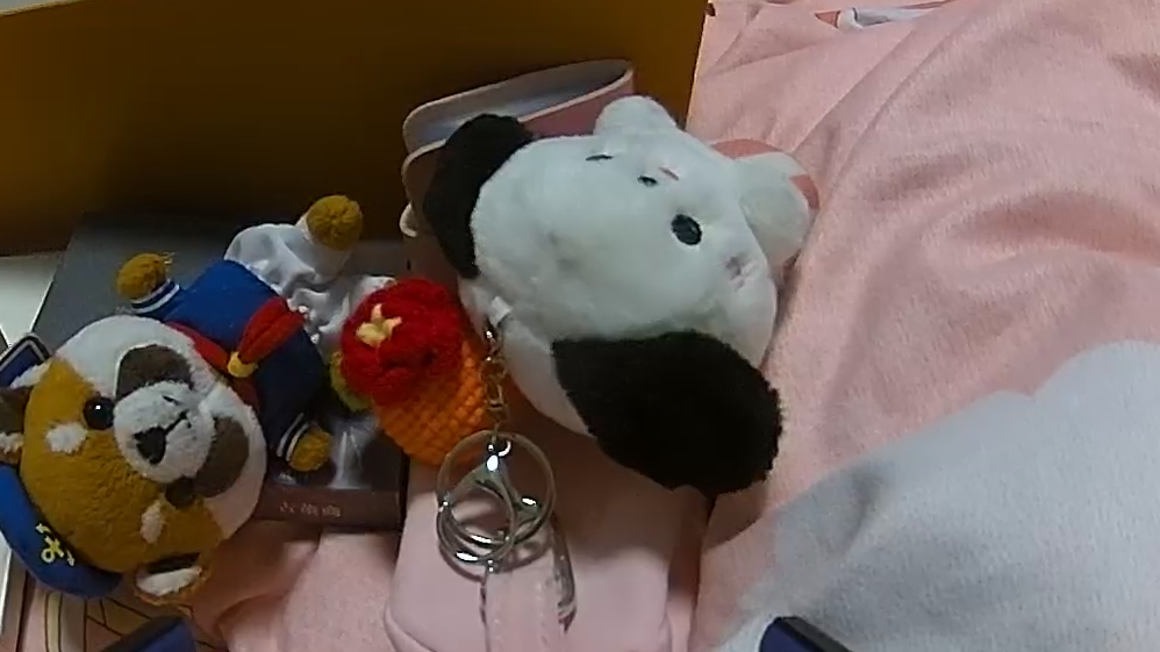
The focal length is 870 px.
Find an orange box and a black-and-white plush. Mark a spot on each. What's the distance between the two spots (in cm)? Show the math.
Orange box: at (201, 0), depth ≈ 22.6 cm
Black-and-white plush: at (627, 252), depth ≈ 17.4 cm
Gap in the image plane ≈ 14.5 cm
Depth gap = 22.6 - 17.4 = 5.2 cm
Total distance = √(gap in the image plane² + depth gap²) = √(14.5² + 5.2²) = 15.4 cm
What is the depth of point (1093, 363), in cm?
13.3
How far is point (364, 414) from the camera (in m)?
0.247
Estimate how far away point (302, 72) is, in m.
0.251
